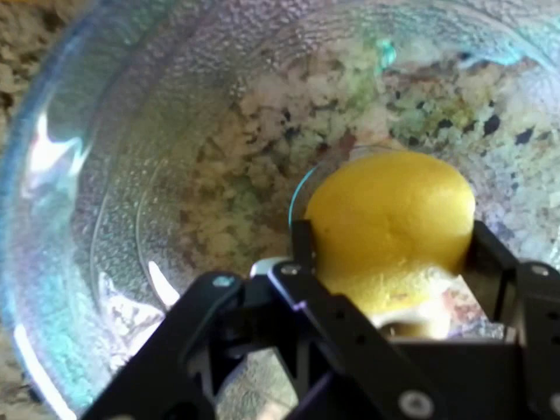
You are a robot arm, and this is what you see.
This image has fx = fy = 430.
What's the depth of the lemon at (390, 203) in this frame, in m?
Around 0.148 metres

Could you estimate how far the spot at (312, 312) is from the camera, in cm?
Around 9.6 centimetres

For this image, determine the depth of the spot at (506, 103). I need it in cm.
Around 22.2 centimetres

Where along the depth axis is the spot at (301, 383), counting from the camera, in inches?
Around 4.2 inches

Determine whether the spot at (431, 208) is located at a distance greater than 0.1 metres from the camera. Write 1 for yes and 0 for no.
1

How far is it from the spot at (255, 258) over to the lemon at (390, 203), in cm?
Around 12.8 centimetres

